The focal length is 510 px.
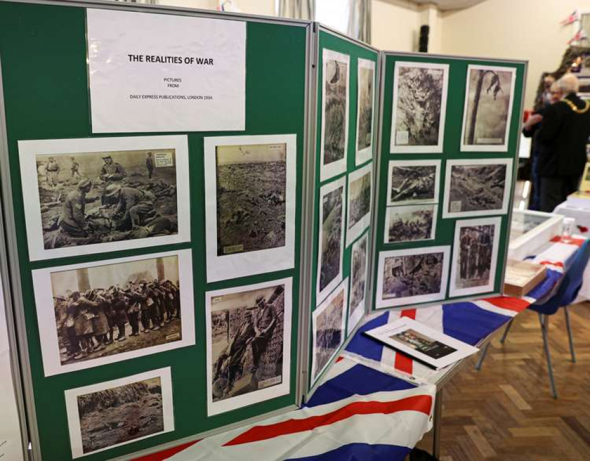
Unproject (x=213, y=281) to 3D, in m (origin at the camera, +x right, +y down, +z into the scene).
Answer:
(-0.20, 0.12, 1.23)

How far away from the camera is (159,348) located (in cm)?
121

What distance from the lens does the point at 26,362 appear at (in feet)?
3.48

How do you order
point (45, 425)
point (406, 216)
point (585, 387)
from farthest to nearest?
1. point (585, 387)
2. point (406, 216)
3. point (45, 425)

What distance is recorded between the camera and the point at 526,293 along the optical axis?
2.29 metres

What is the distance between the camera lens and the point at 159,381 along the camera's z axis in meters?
1.23

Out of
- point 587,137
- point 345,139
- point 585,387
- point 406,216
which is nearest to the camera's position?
point 345,139

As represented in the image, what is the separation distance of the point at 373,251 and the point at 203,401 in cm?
93

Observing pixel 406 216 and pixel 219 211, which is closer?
pixel 219 211

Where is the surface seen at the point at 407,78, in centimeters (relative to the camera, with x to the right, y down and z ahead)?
(40, -55, 185)

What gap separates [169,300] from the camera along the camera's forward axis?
1.19m

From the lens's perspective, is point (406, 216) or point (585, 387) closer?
point (406, 216)

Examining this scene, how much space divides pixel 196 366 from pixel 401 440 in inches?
22.7

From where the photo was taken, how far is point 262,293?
1.31m

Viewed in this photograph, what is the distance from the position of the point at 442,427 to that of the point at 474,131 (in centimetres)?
134

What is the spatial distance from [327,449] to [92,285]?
2.31ft

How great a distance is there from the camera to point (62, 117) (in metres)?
0.98

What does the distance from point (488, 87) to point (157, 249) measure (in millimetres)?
1496

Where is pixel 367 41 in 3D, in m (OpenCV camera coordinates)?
(0.80, -2.08, 5.66)

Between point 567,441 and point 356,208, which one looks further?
point 567,441

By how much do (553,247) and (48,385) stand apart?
8.91 feet

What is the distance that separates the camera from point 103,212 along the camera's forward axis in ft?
3.50

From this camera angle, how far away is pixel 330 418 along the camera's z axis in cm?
141
